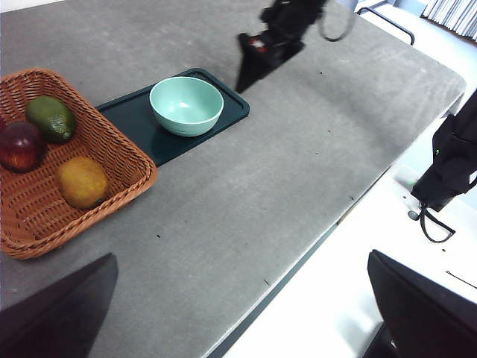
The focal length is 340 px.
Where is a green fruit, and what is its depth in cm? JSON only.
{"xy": [51, 119], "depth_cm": 47.7}
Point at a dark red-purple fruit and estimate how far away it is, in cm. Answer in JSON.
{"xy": [21, 145], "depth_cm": 43.9}
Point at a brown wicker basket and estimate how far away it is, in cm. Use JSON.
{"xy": [127, 154], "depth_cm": 46.6}
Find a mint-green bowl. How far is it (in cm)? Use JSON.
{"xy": [186, 105], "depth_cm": 61.9}
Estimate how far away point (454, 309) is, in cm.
8.1
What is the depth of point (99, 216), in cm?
40.0
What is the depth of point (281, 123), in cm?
65.4
